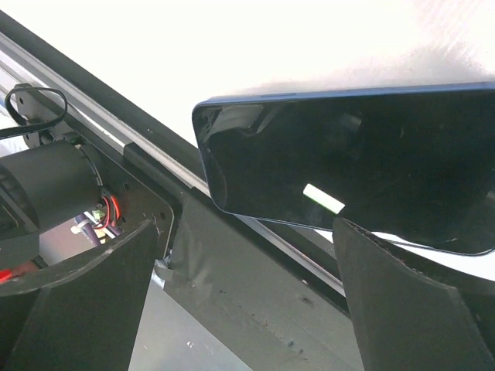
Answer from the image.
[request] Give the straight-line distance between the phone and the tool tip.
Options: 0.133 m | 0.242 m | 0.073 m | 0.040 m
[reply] 0.073 m
